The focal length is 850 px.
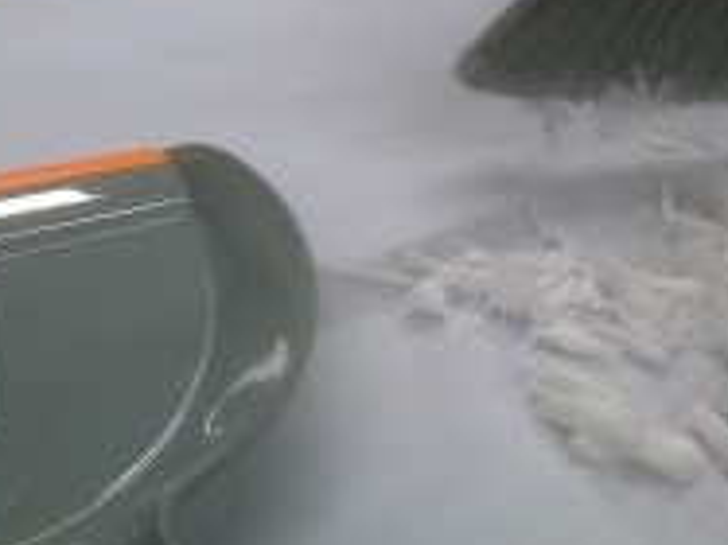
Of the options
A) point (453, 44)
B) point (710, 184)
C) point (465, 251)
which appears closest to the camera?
point (465, 251)

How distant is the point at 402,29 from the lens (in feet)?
1.340

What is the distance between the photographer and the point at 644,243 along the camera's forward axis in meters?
0.297

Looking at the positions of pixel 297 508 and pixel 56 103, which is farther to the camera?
pixel 56 103

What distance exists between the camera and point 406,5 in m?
0.435

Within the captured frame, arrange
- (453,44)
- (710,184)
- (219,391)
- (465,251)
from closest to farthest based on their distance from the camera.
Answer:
(219,391) → (465,251) → (710,184) → (453,44)

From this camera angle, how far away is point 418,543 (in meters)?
0.185

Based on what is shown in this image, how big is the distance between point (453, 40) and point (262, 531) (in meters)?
0.291

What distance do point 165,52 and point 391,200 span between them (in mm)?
126

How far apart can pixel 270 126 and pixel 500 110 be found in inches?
4.03

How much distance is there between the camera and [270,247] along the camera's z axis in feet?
0.719

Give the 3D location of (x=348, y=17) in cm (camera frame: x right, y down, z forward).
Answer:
(-0.8, -12.4, 40.8)

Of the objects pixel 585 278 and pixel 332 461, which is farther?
pixel 585 278

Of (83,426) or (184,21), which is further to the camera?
(184,21)

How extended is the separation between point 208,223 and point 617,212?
0.149 metres

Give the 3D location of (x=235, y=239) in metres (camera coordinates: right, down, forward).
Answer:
(-0.037, -0.010, 0.238)

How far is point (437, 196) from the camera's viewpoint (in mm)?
296

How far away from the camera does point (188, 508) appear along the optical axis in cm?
17.9

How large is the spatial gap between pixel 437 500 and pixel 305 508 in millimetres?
31

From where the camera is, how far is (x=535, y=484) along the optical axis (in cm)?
20.4

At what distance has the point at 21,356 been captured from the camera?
198mm

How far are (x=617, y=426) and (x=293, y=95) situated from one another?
18.0 centimetres

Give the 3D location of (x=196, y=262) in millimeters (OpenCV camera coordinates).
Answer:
(-48, -3, 237)
